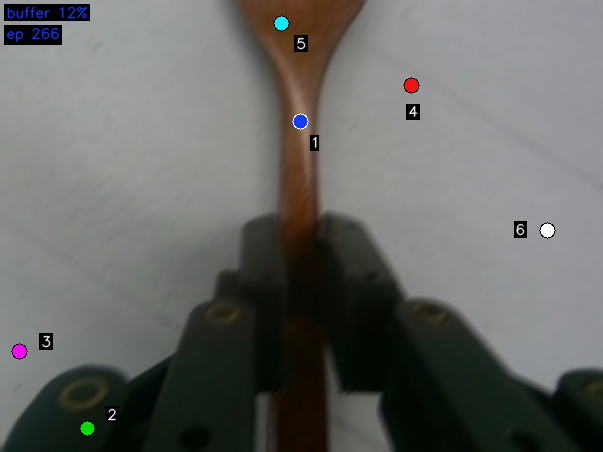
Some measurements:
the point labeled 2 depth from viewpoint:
4.8 cm
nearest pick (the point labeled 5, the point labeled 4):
the point labeled 5
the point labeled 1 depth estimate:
9.6 cm
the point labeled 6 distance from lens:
12.1 cm
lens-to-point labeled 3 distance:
10.7 cm
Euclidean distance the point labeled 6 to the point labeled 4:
5.6 cm
